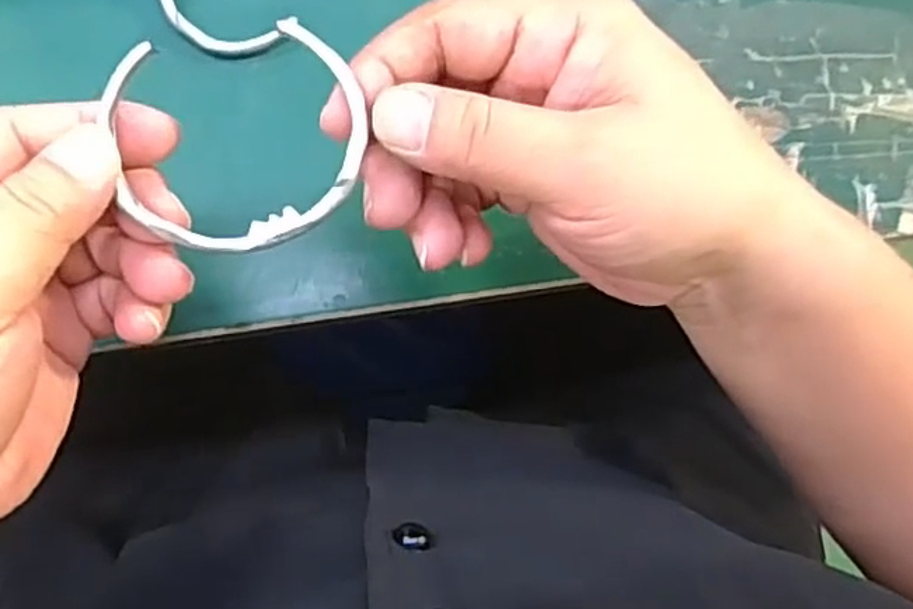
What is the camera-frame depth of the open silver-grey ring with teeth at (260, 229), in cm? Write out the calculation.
Edges: (95, 115), (369, 115)
True span across the line of sight ≈ 6.9 cm
Span in the image = 369 − 95 = 274 px
Focal length ≈ 850 px
Depth = focal length × true span / span in the image = 850 × 6.9 / 274 = 21.4 cm
